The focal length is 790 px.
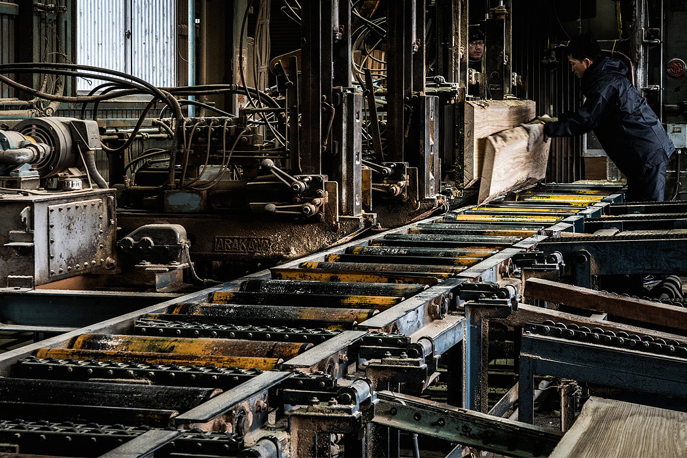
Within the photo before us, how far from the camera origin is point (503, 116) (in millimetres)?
7000

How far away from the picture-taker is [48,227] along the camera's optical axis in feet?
12.9

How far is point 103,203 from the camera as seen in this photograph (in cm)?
446

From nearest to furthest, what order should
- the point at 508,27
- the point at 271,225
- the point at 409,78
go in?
the point at 271,225, the point at 409,78, the point at 508,27

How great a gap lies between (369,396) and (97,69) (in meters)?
3.39

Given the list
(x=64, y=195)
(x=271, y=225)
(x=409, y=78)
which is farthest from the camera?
(x=409, y=78)

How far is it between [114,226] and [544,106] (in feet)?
21.6

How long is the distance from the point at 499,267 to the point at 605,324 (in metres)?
0.76

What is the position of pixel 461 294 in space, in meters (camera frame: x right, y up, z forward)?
(0.48, -0.27, 3.21)

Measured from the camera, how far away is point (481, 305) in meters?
3.14

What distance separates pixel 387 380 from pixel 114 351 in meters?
0.87

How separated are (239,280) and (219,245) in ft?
5.46

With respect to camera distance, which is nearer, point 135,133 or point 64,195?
point 64,195

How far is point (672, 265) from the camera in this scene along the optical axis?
4.28 meters

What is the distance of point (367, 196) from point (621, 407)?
3.12 metres

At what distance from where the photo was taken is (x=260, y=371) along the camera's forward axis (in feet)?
7.09

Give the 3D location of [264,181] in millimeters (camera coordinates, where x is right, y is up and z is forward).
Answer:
(-492, 294, 4891)

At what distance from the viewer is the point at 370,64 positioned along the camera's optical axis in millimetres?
12586

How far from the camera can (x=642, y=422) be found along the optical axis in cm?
214

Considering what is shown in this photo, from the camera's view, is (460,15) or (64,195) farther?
(460,15)

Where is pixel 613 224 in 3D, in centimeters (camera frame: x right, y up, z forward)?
(189, 3, 552)

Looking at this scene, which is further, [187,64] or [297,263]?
[187,64]

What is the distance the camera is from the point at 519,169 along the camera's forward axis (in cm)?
711
